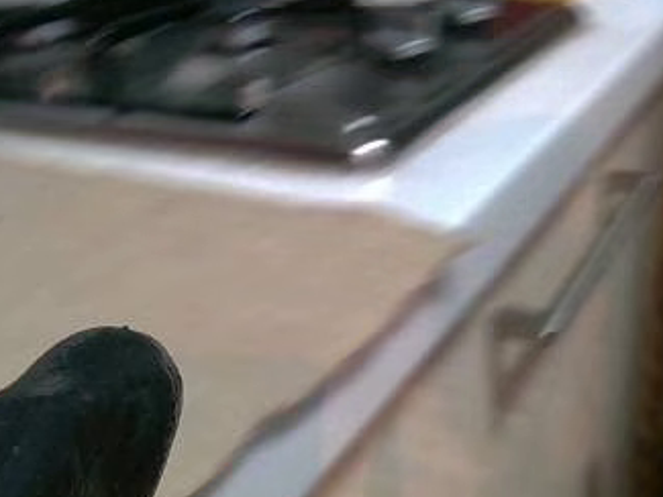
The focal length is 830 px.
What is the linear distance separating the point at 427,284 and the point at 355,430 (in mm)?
52

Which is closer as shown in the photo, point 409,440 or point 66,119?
point 409,440

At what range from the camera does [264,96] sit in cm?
40.1

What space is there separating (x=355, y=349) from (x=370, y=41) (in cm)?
28.6

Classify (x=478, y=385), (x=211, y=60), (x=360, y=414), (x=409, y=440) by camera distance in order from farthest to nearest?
(x=211, y=60) → (x=478, y=385) → (x=409, y=440) → (x=360, y=414)

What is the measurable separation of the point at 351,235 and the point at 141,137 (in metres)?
0.153

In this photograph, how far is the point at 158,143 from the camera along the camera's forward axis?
1.273 ft

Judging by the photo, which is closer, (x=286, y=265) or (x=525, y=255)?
(x=286, y=265)

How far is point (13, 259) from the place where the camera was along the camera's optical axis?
288mm

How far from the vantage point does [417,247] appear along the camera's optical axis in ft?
0.900

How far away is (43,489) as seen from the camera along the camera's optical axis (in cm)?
6.7

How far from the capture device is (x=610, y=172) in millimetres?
461

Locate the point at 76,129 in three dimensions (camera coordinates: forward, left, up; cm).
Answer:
(41.1, 12.3, 5.7)

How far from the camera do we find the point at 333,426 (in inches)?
9.38

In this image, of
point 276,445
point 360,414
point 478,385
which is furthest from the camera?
point 478,385

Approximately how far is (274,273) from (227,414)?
0.228 ft

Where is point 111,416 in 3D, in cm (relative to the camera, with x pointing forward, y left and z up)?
(8.2, 2.2, -1.7)

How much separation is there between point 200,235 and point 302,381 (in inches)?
3.82

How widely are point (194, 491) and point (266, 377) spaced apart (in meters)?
0.040

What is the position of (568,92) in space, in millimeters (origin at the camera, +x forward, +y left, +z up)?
(409, -117, 77)

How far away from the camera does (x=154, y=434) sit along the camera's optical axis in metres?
0.093

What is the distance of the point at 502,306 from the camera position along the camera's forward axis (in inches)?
14.27

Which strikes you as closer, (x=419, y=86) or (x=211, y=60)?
(x=419, y=86)
